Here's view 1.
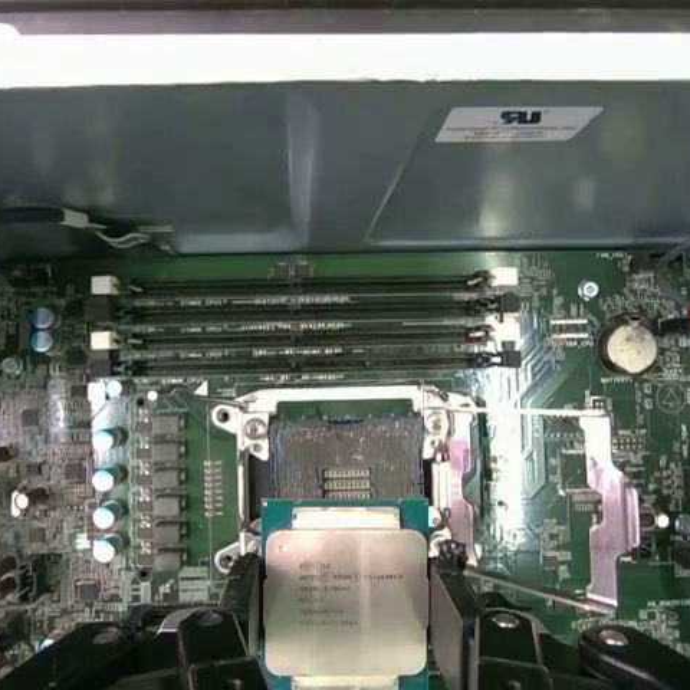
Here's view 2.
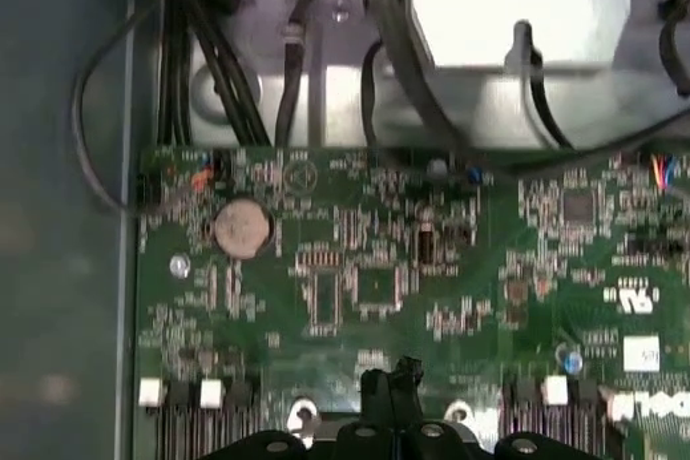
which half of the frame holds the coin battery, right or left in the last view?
Left.
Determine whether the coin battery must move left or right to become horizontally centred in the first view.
Left.
